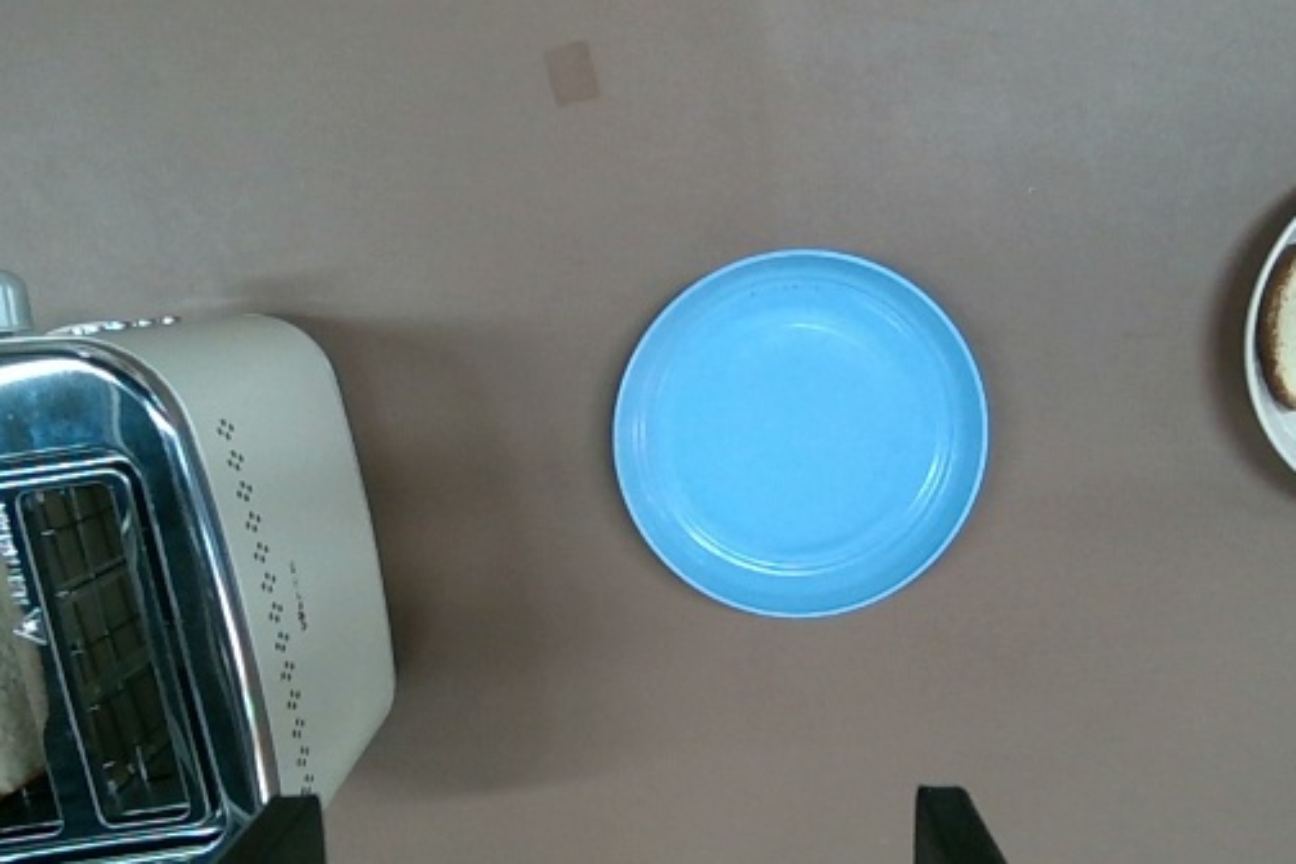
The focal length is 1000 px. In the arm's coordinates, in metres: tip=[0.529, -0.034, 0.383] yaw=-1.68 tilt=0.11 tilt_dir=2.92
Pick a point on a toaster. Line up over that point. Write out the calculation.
Toaster: at (158, 474)
Spot straight below the gripper: (678, 411)
Offset right in the picture ≈ -0.191 m
Offset up in the picture ≈ 0.010 m, ignoring height (the point only appears below the landing spot because of the viewpoint)
Picture right, in the arm's axes = (cos(yaw), sin(yaw)) = (cos(-1.68), sin(-1.68)) = (-0.109, -0.994)
Picture up, in the arm's axes = (-sin(yaw), cos(yaw)) = (0.994, -0.109)
Move = offset right × picture right + offset up × picture up = -0.191 × (-0.109, -0.994) + 0.010 × (0.994, -0.109) = (0.031, 0.189) m
New position = tip + move = (0.529, -0.034) + (0.031, 0.189) = (0.560, 0.155) m
Length of the move = √(0.031² + 0.189²) = 0.192 m
Lined up before moving (within 0.02 m)? 0.192 ≥ 0.02, so no
